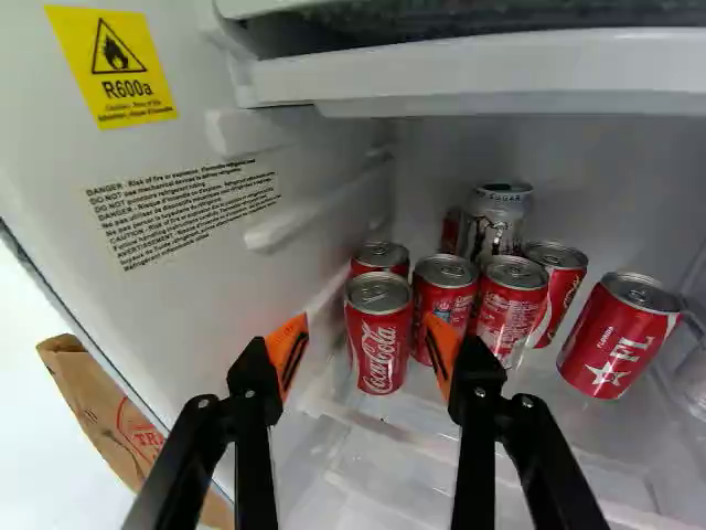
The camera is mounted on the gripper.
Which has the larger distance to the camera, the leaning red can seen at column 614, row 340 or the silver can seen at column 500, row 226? That's the silver can.
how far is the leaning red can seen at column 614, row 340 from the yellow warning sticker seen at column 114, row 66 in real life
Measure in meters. approx 0.33 m
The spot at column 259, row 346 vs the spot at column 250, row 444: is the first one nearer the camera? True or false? False
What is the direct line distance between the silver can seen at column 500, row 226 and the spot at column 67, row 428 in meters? roughly 0.97 m
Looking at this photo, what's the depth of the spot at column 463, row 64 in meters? I'd estimate 0.09 m.
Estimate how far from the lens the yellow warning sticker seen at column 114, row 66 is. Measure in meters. Estimated at 0.08 m.
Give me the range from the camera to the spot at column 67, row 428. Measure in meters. The spot at column 67, row 428 sits about 0.58 m away.
